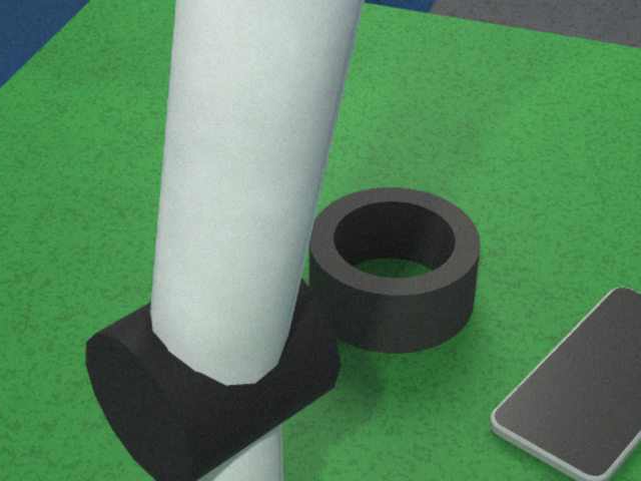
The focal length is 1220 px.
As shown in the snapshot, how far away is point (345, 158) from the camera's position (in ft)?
2.989

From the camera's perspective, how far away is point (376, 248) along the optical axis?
2.671ft

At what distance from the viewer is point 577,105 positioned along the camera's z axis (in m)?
0.967

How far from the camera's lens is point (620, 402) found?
70.7 cm

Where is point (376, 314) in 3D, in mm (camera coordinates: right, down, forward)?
(33, 44, 732)

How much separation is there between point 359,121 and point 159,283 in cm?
55.3

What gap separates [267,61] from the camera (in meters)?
0.322

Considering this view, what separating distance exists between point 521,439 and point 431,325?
0.093 meters

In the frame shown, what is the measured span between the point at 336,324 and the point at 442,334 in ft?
0.215

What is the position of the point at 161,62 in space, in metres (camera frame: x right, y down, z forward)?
(-0.132, -0.148, 1.018)

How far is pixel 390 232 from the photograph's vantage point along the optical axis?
2.648 ft

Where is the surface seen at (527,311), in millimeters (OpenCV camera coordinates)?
(132, 45, 780)

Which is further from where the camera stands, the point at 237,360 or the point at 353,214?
the point at 353,214

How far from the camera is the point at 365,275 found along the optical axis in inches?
28.90

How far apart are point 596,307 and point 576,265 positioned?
51 mm

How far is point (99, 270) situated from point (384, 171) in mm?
223

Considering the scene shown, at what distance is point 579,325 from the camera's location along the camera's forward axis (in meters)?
0.758

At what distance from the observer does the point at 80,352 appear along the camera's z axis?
0.751 m

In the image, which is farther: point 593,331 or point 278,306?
point 593,331

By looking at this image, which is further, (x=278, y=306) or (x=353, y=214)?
(x=353, y=214)

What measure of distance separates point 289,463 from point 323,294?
0.381 ft
